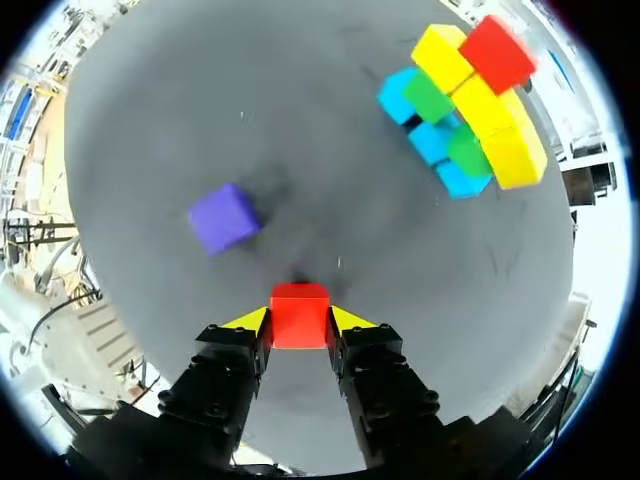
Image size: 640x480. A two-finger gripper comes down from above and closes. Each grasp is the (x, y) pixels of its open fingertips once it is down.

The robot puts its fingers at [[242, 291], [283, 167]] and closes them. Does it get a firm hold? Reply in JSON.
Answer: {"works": false, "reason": "slips"}

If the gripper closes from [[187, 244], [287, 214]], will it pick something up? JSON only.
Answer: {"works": true}

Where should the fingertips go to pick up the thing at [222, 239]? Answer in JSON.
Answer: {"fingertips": [[217, 188], [250, 253]]}

